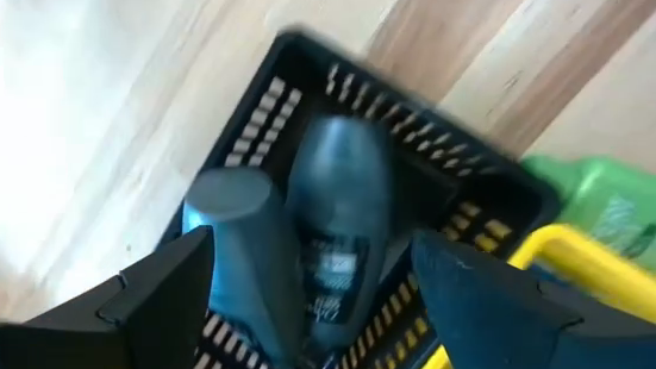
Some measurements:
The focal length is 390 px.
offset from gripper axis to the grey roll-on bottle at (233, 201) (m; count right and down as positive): [-0.025, -0.005]
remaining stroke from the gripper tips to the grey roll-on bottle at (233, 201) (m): 0.023
